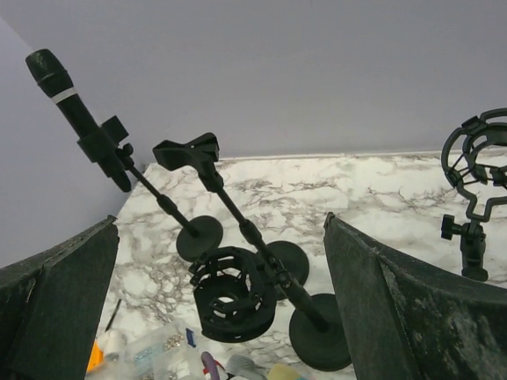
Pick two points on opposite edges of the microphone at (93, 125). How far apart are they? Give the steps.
True span ≈ 20.0 cm
Opposite edges: (41, 50), (124, 169)
Apparent span = √((124 - 41)² + (169 - 50)²) = 145 px
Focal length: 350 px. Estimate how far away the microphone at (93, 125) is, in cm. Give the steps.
Distance = focal length × true span / apparent span = 350 × 20.0 / 145 = 48.3 cm
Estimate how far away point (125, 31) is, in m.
0.683
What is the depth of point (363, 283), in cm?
10.6
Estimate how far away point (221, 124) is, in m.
0.808
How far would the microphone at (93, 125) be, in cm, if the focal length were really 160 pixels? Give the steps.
Distance = focal length × true span / apparent span = 160 × 20.0 / 145 = 22.1 cm
